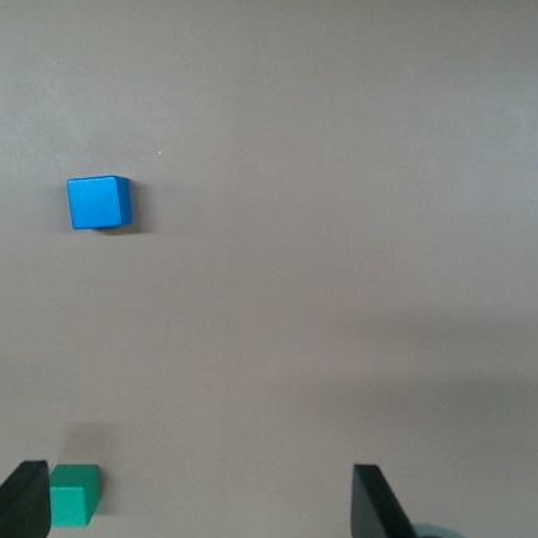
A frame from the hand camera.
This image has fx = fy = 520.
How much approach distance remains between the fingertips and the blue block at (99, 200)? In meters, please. 0.344 m from the fingertips.
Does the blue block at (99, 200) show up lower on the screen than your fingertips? No.
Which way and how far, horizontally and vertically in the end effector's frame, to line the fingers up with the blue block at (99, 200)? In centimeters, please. Move 12.1 cm left and 10.6 cm up.
